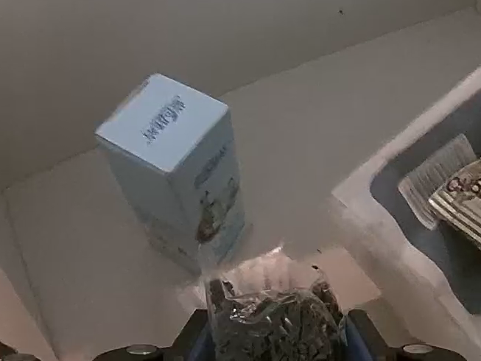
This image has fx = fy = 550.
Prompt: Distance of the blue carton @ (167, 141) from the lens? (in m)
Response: 0.157

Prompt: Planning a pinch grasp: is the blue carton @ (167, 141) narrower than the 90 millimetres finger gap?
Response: yes

